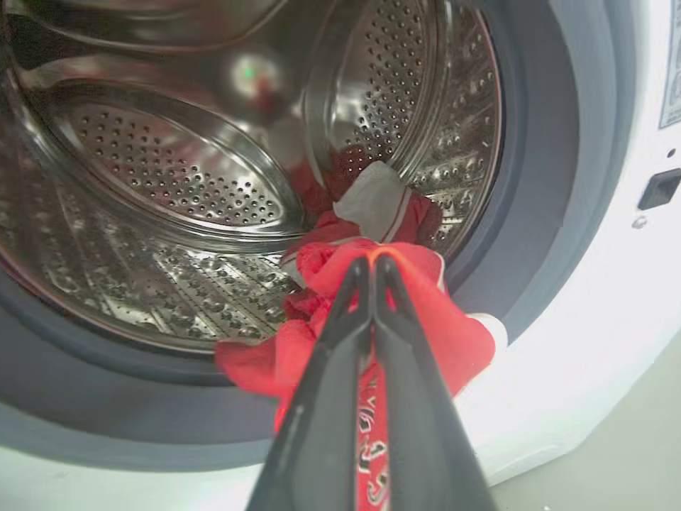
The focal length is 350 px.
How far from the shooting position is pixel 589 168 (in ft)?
0.495

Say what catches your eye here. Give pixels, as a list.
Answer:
- red jersey [456, 337]
- drum [162, 162]

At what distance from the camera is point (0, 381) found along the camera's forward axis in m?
0.164

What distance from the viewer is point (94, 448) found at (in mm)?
206

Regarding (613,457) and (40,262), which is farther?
(613,457)

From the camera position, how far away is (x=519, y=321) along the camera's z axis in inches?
8.78

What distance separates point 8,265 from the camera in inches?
7.78

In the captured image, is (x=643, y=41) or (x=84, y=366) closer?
(x=643, y=41)

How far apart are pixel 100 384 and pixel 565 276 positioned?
27.7 cm

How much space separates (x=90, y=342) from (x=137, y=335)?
0.037m

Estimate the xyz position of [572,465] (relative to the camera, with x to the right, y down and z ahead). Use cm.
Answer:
(34.2, 31.4, 47.9)

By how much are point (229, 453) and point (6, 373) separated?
0.130 m

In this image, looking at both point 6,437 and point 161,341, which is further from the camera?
point 161,341

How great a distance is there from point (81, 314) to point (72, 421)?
72 millimetres

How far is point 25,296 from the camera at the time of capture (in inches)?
7.94

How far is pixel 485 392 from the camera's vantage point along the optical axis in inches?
10.70

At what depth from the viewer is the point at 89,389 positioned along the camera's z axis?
0.676 feet

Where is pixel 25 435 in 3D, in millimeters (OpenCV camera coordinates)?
(-158, 90, 187)
